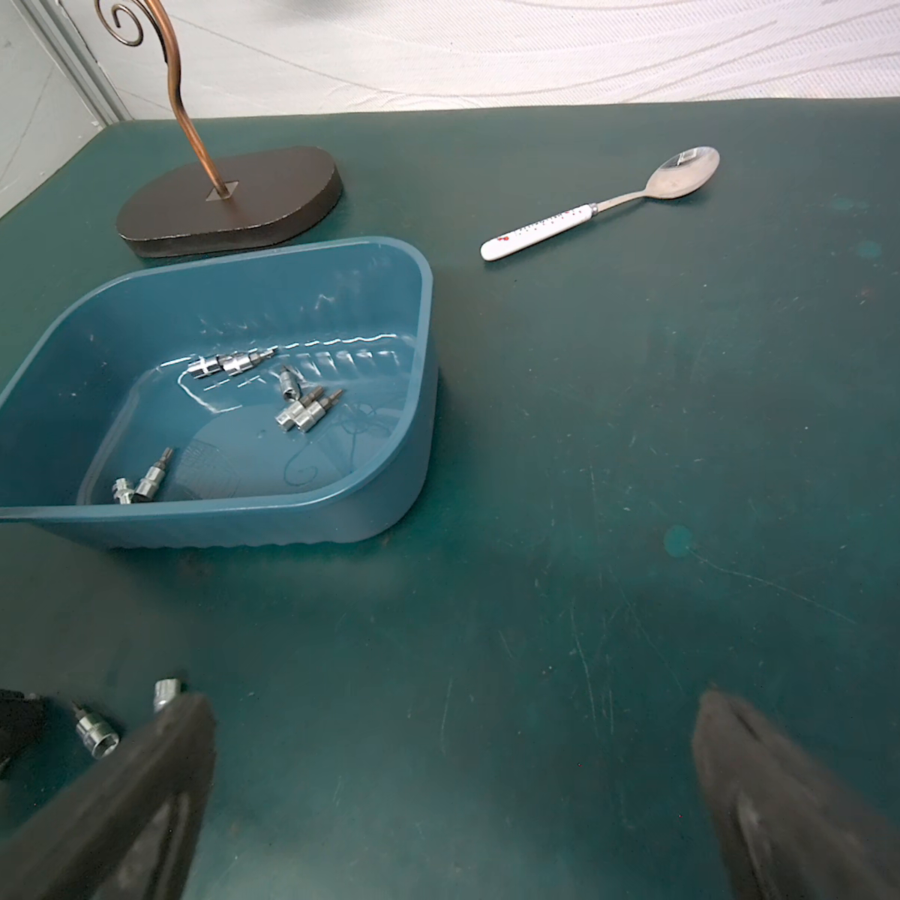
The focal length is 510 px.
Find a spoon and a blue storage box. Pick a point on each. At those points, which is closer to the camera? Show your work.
Spoon: pixel (688, 170), depth ~ 38.0 cm
Blue storage box: pixel (103, 401), depth ~ 34.0 cm
Depths: 34.0 < 38.0
Closer: blue storage box
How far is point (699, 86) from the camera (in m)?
0.445
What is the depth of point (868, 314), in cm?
29.2
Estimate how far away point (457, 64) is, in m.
0.501
